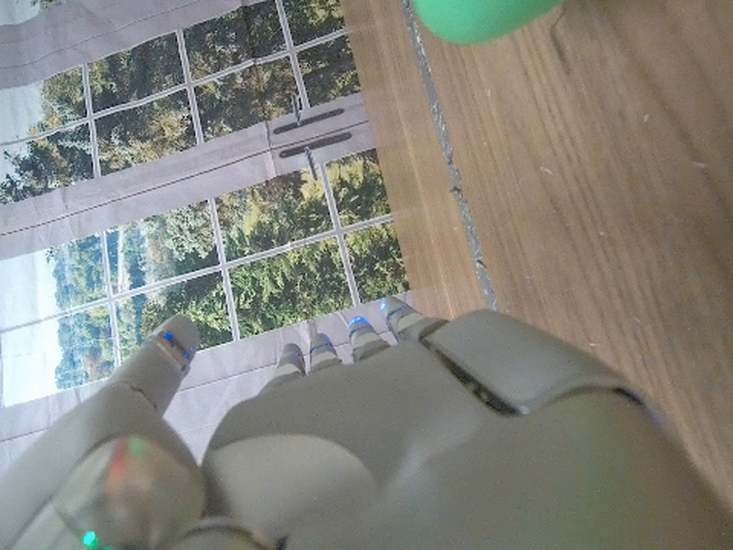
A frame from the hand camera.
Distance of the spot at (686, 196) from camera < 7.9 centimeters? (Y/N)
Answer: N
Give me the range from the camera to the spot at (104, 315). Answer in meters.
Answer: 0.497 meters
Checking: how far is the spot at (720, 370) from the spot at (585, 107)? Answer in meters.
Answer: 0.100 meters
